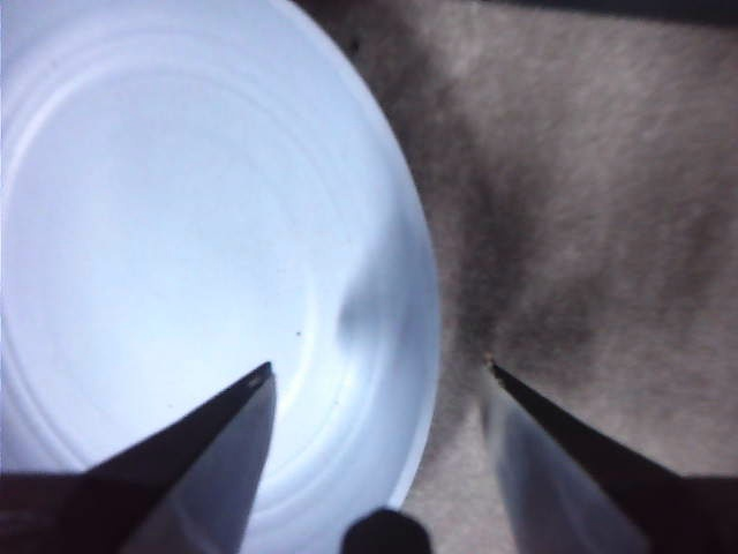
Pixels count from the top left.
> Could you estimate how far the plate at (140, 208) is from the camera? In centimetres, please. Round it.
17
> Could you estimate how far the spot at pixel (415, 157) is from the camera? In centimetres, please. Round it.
14
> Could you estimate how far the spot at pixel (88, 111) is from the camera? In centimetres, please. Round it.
18
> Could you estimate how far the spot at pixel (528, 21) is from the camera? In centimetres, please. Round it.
13
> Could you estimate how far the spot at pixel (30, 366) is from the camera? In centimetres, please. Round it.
20
